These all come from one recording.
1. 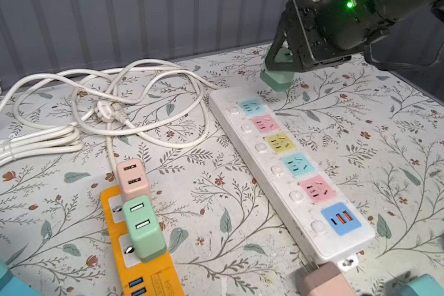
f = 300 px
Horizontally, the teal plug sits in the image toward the left.
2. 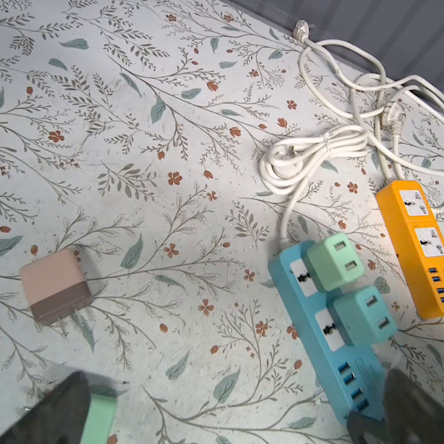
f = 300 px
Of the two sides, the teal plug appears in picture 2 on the right.
